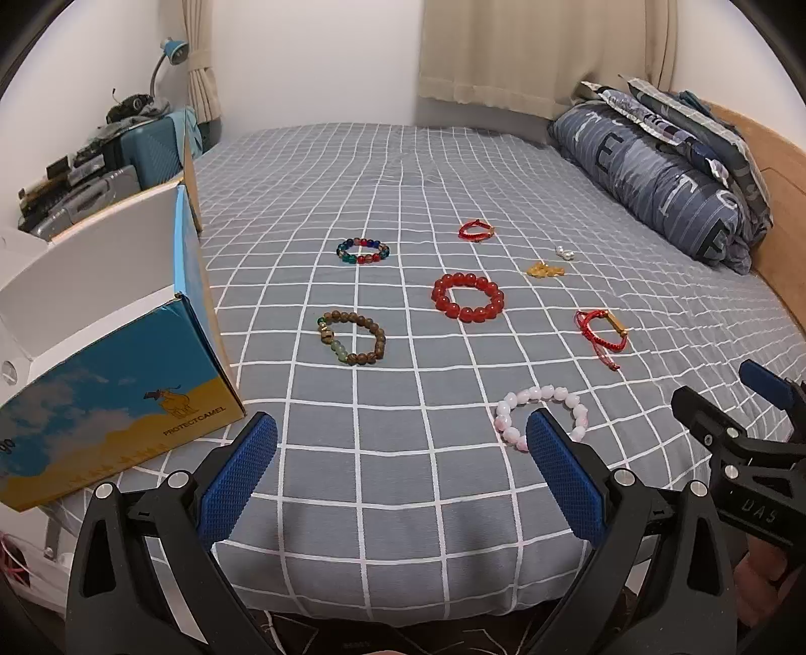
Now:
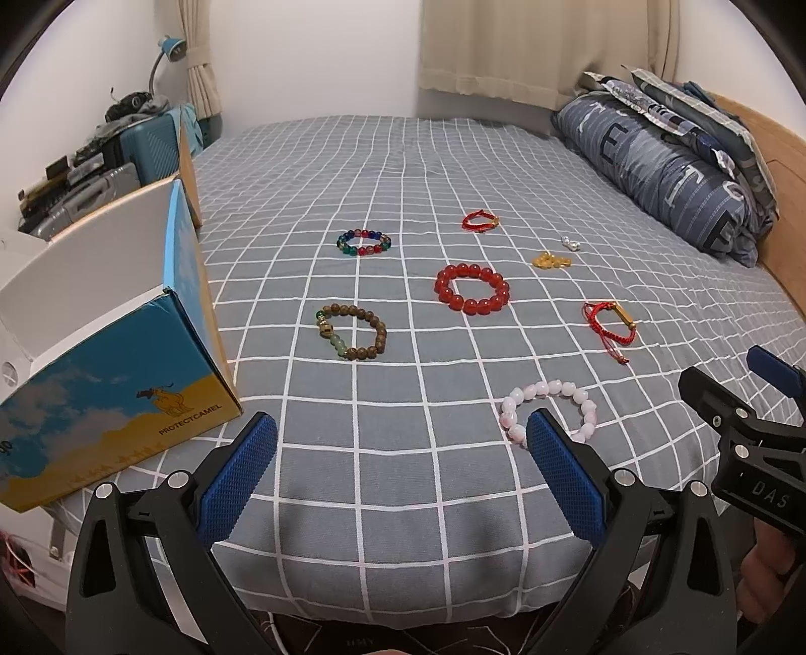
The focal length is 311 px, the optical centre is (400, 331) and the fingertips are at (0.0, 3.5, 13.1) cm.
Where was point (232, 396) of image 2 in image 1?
[237, 398]
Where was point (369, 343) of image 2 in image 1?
[368, 349]
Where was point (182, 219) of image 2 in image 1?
[187, 224]
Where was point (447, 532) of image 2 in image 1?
[445, 529]
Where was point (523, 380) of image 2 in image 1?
[517, 385]
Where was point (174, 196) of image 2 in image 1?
[179, 201]
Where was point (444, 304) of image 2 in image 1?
[441, 312]
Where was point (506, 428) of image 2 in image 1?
[500, 430]
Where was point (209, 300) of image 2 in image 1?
[211, 304]
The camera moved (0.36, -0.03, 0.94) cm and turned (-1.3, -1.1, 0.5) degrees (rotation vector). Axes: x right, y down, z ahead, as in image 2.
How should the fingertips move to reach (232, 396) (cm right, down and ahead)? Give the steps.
Same point in image 1: (237, 398)
Lens distortion: significant, but it mostly cancels in the depth
Corrected for the turn = (237, 398) rotated by (1.3, 1.1, -0.5) degrees = (246, 391)
Disparity in x = 246 - 232 = 14 px
Pixels from centre = 246 - 400 = -154 px
Depth = (focal length · move right - pixels from centre · move ahead) / disparity = (311 · 0.36 - (-154) · 0.94) / 14 = (111.96 - (-144.76)) / 14 = 256.72 / 14 = 18.3 cm
Right of the camera ≈ -11.2 cm
Down from the camera ≈ 4.4 cm
From the fingertips = (right, down, depth) - fingertips = (-11.2, 4.4, 18.3) - (0.0, 3.5, 13.1) = (-11.2, 0.9, 5.2) cm
Between the fingers? no
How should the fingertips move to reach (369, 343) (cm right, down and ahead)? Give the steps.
Same point in image 1: (368, 349)
Lens distortion: small
Corrected for the turn = (368, 349) rotated by (1.3, 1.1, -0.5) degrees = (374, 342)
Disparity in x = 374 - 369 = 5 px, too small to triangulate
Estimated depth ≈ 25.2 cm
Right of the camera = (x - centre x) · depth / focal length = (369 - 400) · 25.2 / 311 = -2.5 cm
Down from the camera = (y - centre y) · depth / focal length = (343 - 331) · 25.2 / 311 = 1.0 cm
From the fingertips = (right, down, depth) - fingertips = (-2.5, 1.0, 25.2) - (0.0, 3.5, 13.1) = (-2.5, -2.5, 12.1) cm
Between the fingers? no
